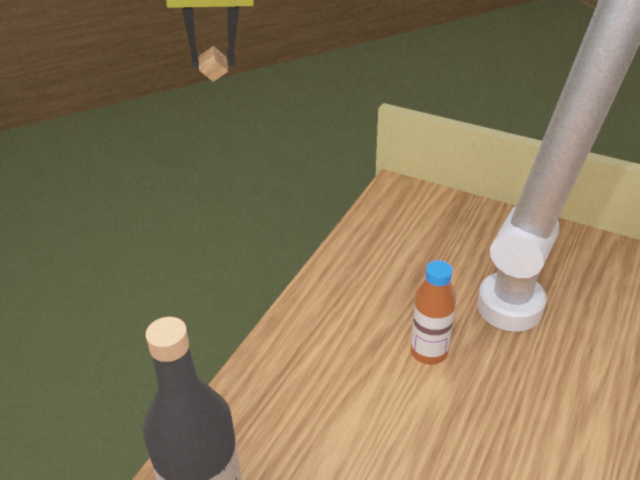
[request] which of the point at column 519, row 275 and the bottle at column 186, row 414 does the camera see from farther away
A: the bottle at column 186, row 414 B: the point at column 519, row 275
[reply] B
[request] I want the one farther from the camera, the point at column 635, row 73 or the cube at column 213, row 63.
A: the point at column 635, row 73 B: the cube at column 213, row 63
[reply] A
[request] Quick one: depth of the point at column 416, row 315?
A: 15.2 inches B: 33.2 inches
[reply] B
